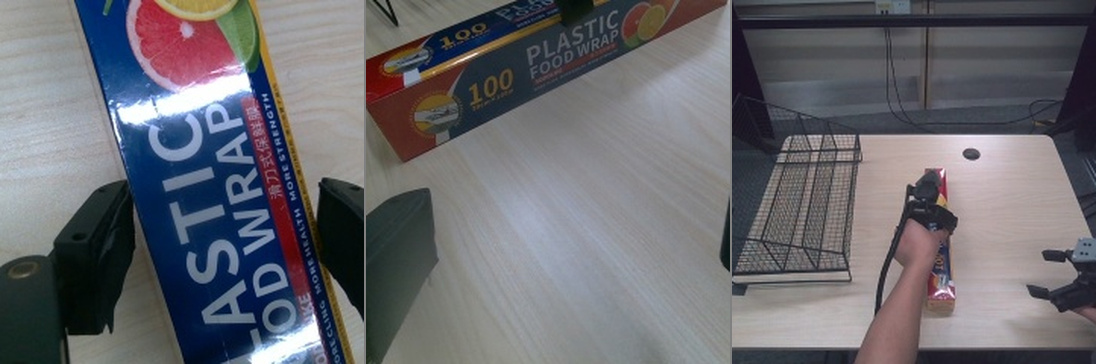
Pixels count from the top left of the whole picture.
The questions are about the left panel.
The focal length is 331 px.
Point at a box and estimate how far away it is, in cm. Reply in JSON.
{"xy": [211, 188], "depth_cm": 7.4}
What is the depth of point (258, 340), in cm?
7.5
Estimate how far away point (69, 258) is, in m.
0.066
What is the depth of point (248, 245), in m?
0.075
